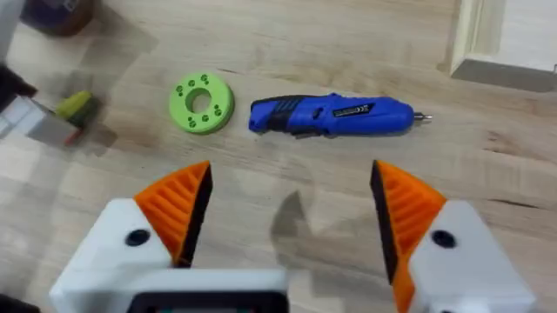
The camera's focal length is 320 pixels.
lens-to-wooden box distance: 37.0 cm
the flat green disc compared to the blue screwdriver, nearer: the blue screwdriver
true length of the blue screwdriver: 20.3 cm
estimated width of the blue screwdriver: 5.0 cm
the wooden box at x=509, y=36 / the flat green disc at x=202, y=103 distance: 39.4 cm
